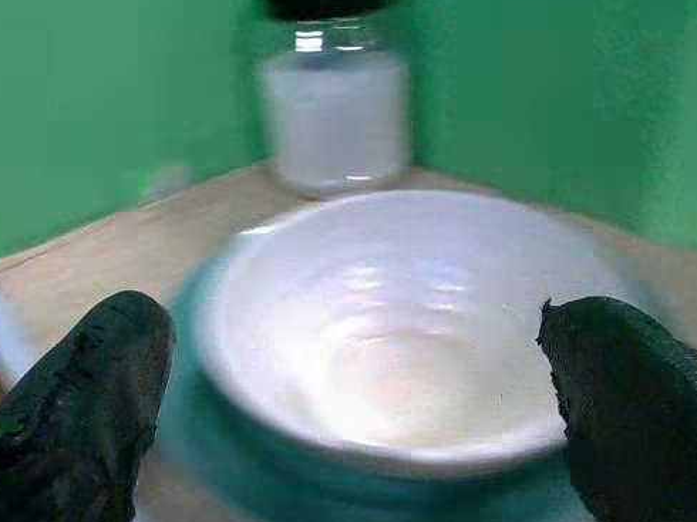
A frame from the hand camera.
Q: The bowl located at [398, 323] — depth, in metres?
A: It's roughly 0.26 metres from the lens.
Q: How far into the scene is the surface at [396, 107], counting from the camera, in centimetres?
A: It's about 40 centimetres away.
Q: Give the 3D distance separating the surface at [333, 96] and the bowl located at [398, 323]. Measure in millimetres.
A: About 183 millimetres.
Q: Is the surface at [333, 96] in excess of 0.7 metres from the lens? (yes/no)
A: no
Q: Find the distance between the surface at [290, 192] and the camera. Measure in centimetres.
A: The camera is 42 centimetres from the surface at [290, 192].
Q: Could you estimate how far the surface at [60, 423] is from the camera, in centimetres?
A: 6 centimetres or so.
